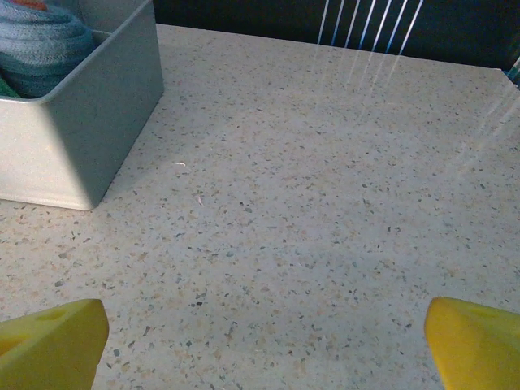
Operator: how far ahead of the gripper tips is the grey-blue sock near (36,45) along its axis
Robot: about 104 mm
Operator: vertical gripper-frame offset to the grey-blue sock near (36,45)?
Robot: 71 mm up
Operator: do i go right to grab the grey-blue sock near (36,45)?
Robot: nope
